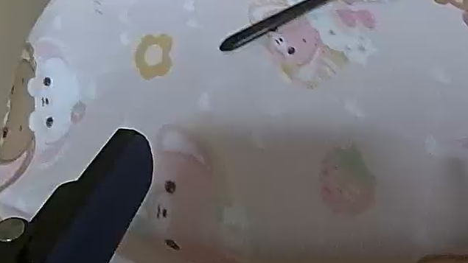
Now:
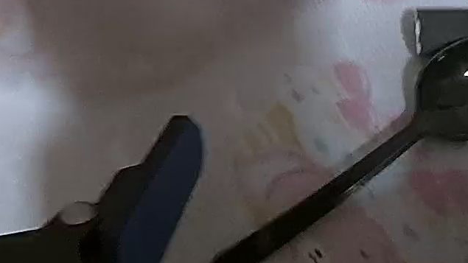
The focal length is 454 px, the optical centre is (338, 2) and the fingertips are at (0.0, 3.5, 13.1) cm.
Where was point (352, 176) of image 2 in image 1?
[303, 6]
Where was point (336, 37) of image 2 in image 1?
out of view
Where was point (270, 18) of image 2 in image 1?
out of view
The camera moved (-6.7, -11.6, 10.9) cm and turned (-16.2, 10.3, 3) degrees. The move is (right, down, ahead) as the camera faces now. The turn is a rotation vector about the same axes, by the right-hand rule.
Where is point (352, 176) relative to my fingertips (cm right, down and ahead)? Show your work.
In image 1: (303, 6)
Lens distortion: small
Corrected for the turn = (303, 6) rotated by (16.2, -10.3, -3) degrees = (212, -124)
Disparity in y = -124 − 176 = -300 px
Pixels from centre = -124 − 2 = -126 px
Depth = (focal length × move down − pixels from centre × move ahead) ÷ disparity = (454 × (-11.6) − (-126) × 10.9) ÷ (-300) = (-5266.4 − (-1373.4)) ÷ (-300) = -3893 ÷ (-300) = 13.0 cm
Right of the camera ≈ 0.4 cm
Down from the camera ≈ 5.3 cm
Offset = (right, down, depth) − fingertips = (0.4, 5.3, 13.0) − (0.0, 3.5, 13.1) = (0.4, 1.8, -0.1) cm
Would closing now pinch that exact spot? maybe
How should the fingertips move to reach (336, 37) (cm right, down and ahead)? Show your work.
In image 1: out of view, so can't triangulate
Depth ≈ 15.5 cm
Right of the camera = (x − centre x) × depth ÷ focal length = (336 − 338) × 15.5 ÷ 454 = -0.1 cm
Down from the camera = (y − centre y) × depth ÷ focal length = (37 − 2) × 15.5 ÷ 454 = 1.2 cm
Offset = (right, down, depth) − fingertips = (-0.1, 1.2, 15.5) − (0.0, 3.5, 13.1) = (-0.1, -2.3, 2.4) cm
Would closing now pinch that exact spot? no
